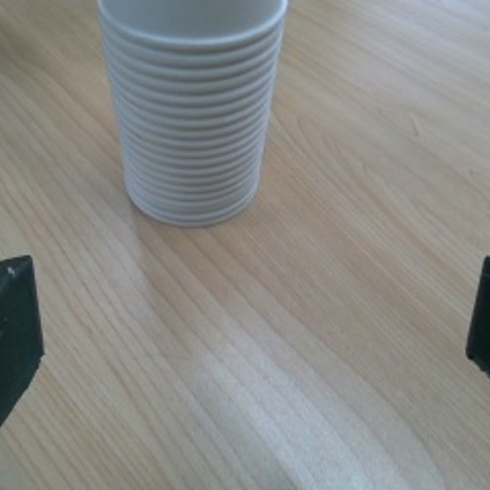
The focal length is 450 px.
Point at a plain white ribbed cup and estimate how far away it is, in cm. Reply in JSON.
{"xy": [190, 50], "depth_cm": 15.1}
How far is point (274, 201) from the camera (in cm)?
23.9
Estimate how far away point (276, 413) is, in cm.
17.3
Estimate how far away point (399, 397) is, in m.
0.178
